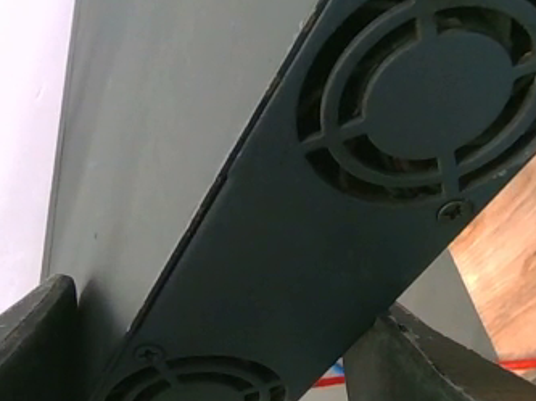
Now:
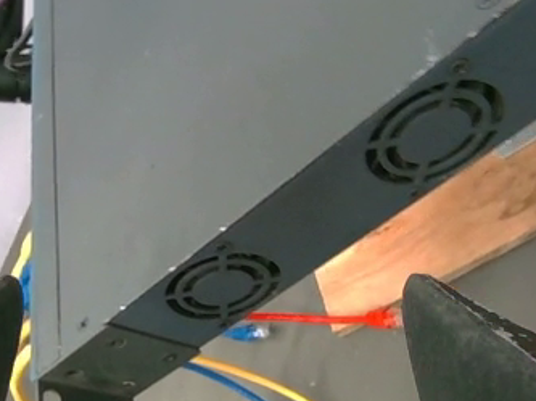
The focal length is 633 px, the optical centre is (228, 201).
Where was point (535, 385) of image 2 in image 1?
on the gripper
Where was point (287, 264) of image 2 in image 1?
[282, 362]
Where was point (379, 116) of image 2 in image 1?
[290, 85]
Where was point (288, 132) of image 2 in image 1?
[190, 151]
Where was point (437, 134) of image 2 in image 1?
[440, 94]
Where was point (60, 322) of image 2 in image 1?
out of view
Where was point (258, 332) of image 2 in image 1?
hidden
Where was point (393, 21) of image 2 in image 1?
out of view
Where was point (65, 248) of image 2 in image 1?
hidden
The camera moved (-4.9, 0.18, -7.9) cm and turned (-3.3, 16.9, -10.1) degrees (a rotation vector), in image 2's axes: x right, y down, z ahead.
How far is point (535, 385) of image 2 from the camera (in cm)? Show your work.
In image 1: it moves with the camera, so can't triangulate
Depth by eye ≈ 8.7 cm
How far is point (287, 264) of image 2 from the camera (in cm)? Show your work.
In image 1: (282, 362)
Lens distortion: small
Corrected for the turn = (282, 362) rotated by (3.3, -16.9, 10.1) degrees = (68, 317)
Shift in x = 68 - 287 = -219 px
Pixels from centre = 68 - 228 = -160 px
Depth = (focal length * move right - pixels from centre * move ahead) / shift = (633 * (-4.9) - (-160) * (-7.9)) / (-219) = (-3101.7 - 1264) / (-219) = -4365.7 / (-219) = 19.9 cm
